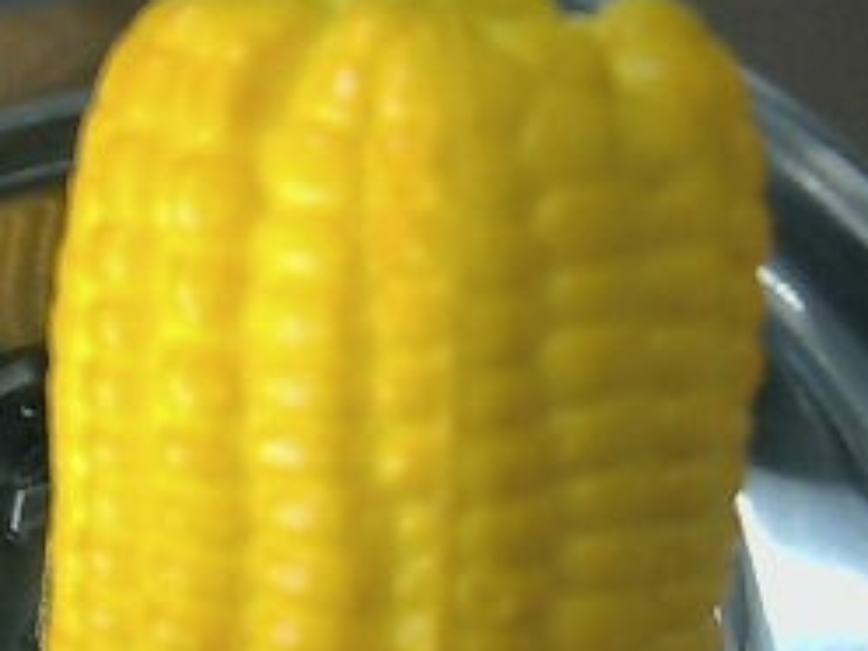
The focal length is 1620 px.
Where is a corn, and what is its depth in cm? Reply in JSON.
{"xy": [407, 309], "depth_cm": 9.7}
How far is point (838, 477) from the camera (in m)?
0.199
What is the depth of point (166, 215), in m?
0.102
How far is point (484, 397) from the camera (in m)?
0.098
